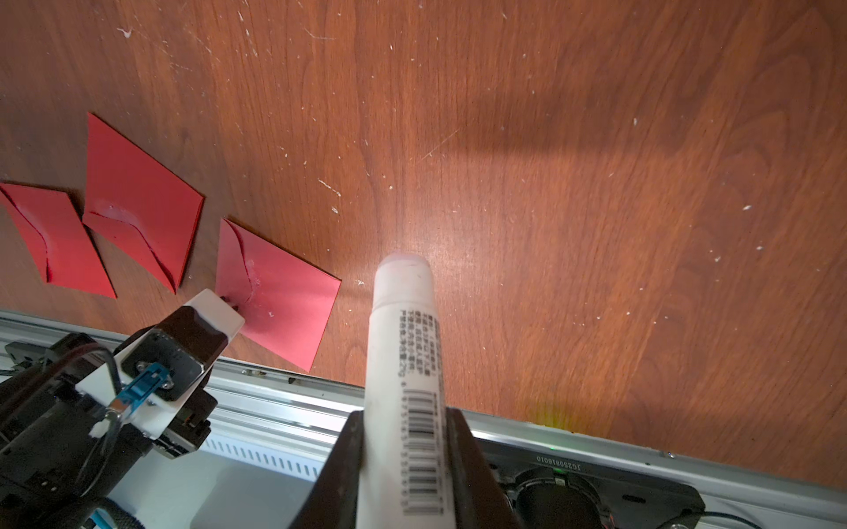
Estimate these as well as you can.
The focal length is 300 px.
The vector from the white glue stick located at column 404, row 474 to the red envelope located at column 280, row 292 has a length of 0.214 m.
For the red envelope located at column 280, row 292, the width is 0.105 m.
The range from the camera to the white glue stick is 0.067 m.
